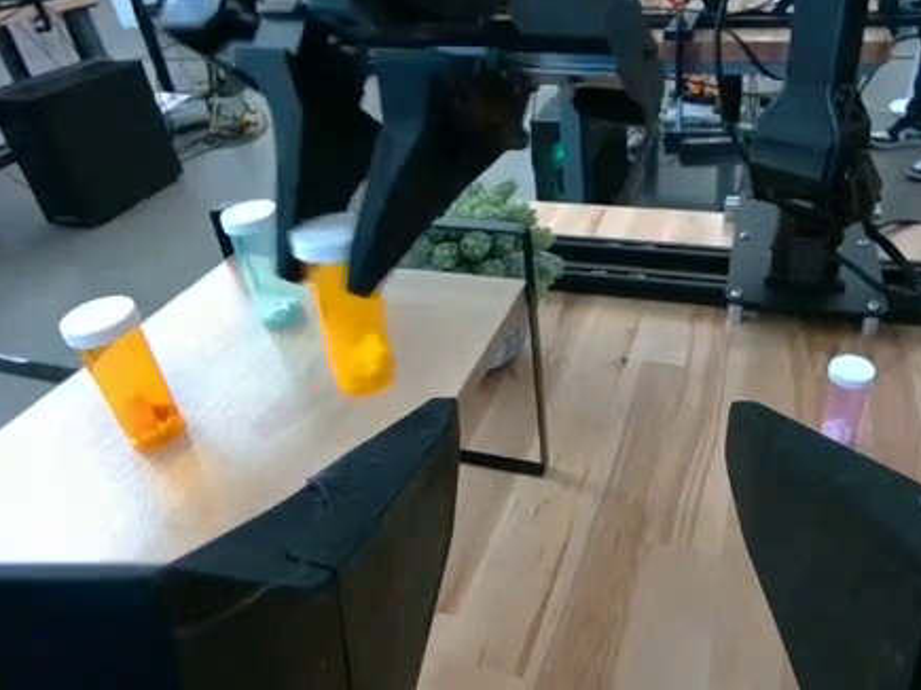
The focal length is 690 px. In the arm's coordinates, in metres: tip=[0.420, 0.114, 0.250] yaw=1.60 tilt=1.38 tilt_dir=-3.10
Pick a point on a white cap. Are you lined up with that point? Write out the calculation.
White cap: pixel (100, 320)
Spot straight below the gripper: below the picture
Error right in the picture ≈ -0.186 m
Error up in the picture ≈ 0.138 m
Picture right, in the arm's axes = (cos(yaw), sin(yaw)) = (cos(1.60), sin(1.60)) = (-0.029, 1.000)
Picture up, in the arm's axes = (-sin(yaw), cos(yaw)) = (-1.000, -0.029)
Move = error right × picture right + error up × picture up = -0.186 × (-0.029, 1.000) + 0.138 × (-1.000, -0.029) = (-0.133, -0.190) m
New position = tip + move = (0.420, 0.114) + (-0.133, -0.190) = (0.287, -0.076) m
Distance to move = √((-0.133)² + (-0.190)²) = 0.232 m
Lined up (within 0.02 m)? 0.232 ≥ 0.02, so no
